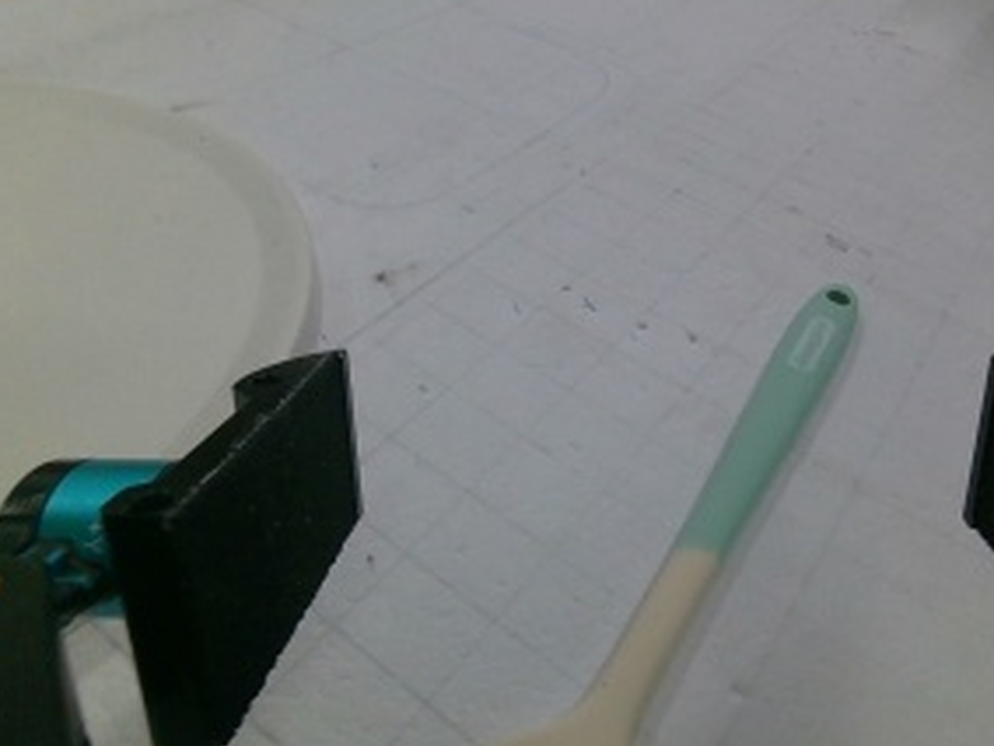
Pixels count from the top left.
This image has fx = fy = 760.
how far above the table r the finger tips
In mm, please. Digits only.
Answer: 59
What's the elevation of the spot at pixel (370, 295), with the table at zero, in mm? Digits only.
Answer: 0
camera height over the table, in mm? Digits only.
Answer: 143
